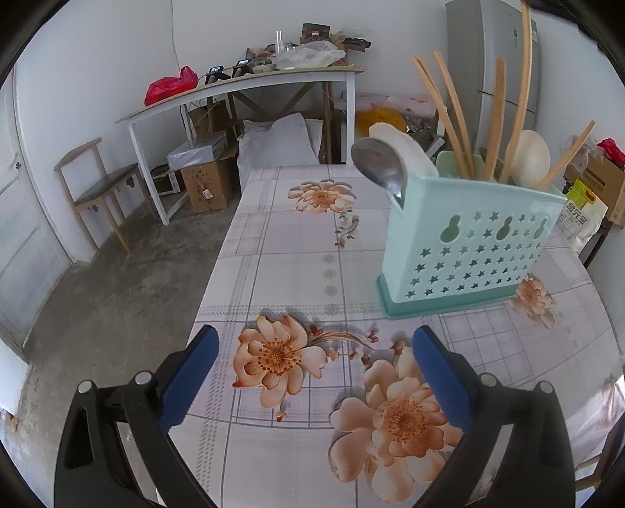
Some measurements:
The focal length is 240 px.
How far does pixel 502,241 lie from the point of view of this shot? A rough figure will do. 16 centimetres
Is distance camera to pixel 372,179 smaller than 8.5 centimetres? nope
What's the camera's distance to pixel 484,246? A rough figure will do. 16 centimetres
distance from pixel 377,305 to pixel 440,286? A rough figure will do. 7 centimetres
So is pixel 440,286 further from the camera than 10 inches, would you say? nope
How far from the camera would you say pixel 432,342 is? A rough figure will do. 9 centimetres
